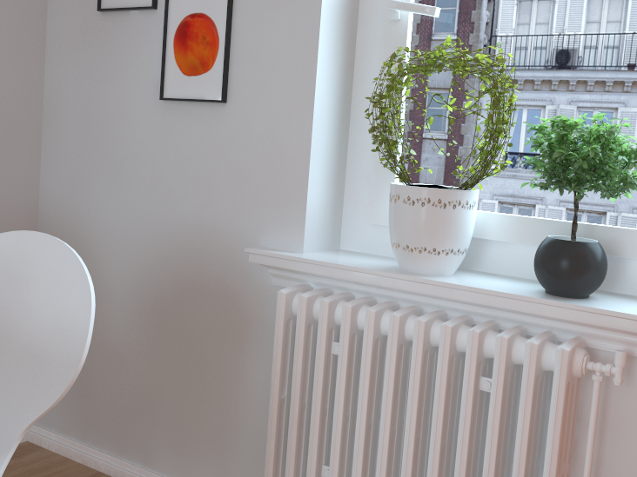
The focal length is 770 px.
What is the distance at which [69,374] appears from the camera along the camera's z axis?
145cm

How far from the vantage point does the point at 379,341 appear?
1.81 m

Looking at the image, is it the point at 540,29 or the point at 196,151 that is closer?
the point at 540,29

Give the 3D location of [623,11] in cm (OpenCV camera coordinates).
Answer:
(69, -51, 172)

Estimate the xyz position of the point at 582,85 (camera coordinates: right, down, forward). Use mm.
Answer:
(616, -357, 1780)

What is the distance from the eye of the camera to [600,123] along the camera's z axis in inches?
69.4

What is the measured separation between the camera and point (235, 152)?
215cm

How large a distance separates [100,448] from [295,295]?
1017 millimetres

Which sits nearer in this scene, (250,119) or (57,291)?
(57,291)

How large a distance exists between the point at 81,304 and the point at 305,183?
0.73 m

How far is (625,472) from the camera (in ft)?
5.30

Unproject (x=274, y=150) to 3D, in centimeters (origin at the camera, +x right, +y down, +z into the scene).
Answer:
(-12, -24, 207)

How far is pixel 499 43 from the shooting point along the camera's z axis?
177cm

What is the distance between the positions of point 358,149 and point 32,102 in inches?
45.6

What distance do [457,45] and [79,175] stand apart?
1294 mm

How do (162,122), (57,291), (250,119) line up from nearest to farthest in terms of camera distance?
1. (57,291)
2. (250,119)
3. (162,122)

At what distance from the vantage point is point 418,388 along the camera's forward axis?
1725mm

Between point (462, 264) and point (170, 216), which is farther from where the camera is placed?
point (170, 216)

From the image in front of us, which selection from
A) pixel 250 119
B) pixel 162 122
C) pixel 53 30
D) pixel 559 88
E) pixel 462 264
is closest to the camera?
pixel 559 88

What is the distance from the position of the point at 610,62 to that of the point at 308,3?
764 mm

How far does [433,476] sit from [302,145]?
2.90 feet

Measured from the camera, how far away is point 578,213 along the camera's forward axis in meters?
1.80

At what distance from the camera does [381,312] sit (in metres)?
1.80
